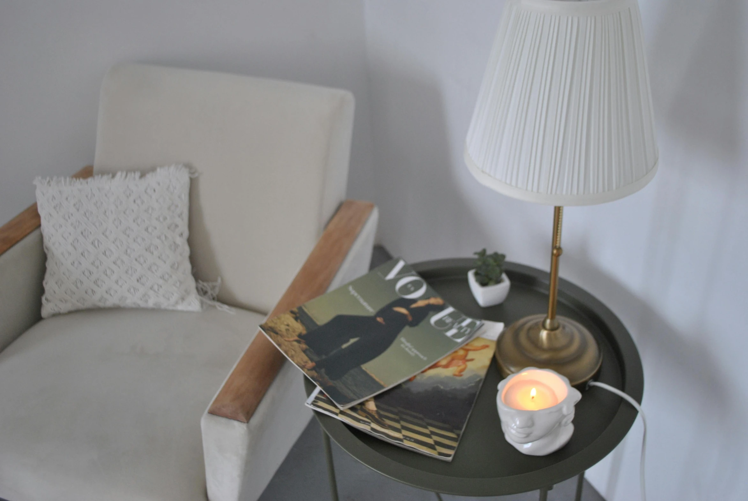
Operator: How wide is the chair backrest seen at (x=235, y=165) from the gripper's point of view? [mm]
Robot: Best guess: 512 mm.
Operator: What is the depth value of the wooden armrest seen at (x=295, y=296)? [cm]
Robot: Roughly 157.5 cm from the viewpoint.
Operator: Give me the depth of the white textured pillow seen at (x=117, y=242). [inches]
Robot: The camera is 68.6 in from the white textured pillow seen at (x=117, y=242).
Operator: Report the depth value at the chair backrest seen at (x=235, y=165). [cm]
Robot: The depth is 174.6 cm.
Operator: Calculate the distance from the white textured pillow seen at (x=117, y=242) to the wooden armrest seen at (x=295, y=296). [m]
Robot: Roughly 0.406 m.
